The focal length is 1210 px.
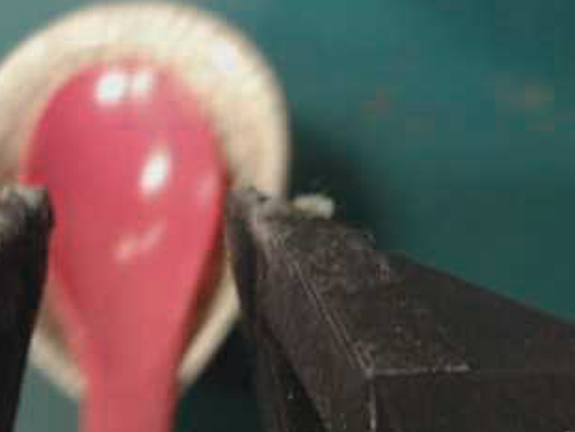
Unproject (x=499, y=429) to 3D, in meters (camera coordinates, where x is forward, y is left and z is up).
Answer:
(0.089, -0.015, -0.015)

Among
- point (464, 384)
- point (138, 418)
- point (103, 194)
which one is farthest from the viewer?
point (103, 194)

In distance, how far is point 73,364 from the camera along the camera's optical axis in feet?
0.671

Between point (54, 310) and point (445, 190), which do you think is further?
point (445, 190)

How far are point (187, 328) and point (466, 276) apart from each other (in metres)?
0.060

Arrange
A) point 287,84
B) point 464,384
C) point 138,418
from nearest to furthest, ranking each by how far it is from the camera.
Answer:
point 464,384 → point 138,418 → point 287,84

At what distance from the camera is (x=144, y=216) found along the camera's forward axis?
22.2 cm

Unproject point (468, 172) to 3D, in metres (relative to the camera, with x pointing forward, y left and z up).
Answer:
(0.249, -0.036, 0.009)

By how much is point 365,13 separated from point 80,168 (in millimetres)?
83

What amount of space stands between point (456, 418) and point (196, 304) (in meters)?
0.124

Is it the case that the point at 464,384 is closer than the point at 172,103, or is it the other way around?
the point at 464,384

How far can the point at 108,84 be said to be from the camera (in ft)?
0.775

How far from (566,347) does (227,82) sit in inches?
5.60

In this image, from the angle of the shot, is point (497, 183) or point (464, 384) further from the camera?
point (497, 183)

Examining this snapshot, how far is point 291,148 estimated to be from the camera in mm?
253

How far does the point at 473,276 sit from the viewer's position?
23.5 centimetres

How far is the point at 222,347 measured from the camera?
0.230 metres

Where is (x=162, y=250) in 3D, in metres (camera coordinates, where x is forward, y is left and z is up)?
(0.217, 0.022, -0.006)

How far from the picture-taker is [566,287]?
0.763 feet

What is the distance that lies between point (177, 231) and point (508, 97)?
8.2cm

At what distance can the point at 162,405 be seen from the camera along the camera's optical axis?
190 mm

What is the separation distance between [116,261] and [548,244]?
83mm

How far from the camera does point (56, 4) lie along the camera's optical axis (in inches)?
11.22
